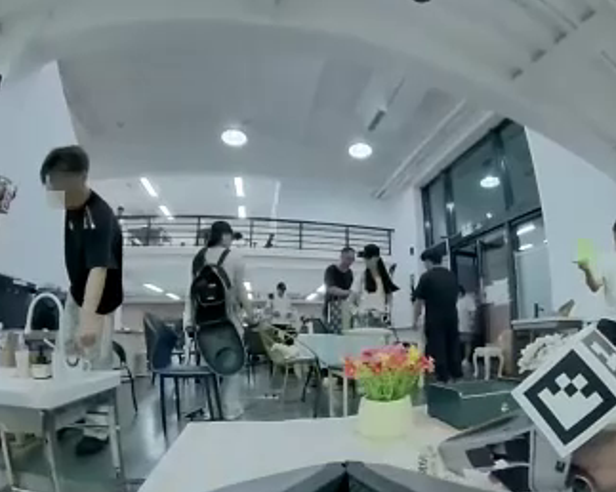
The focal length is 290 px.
For this image, determine the depth of the point at (107, 166). 675 centimetres
Quick one: depth of the point at (485, 311)? 458 centimetres
Could you tell me how far apart the point at (462, 397) and the point at (107, 166) really are? 859 centimetres
In this image, is the point at (462, 397) over 20 centimetres away from the camera? Write 1 for yes and 0 for no. 1
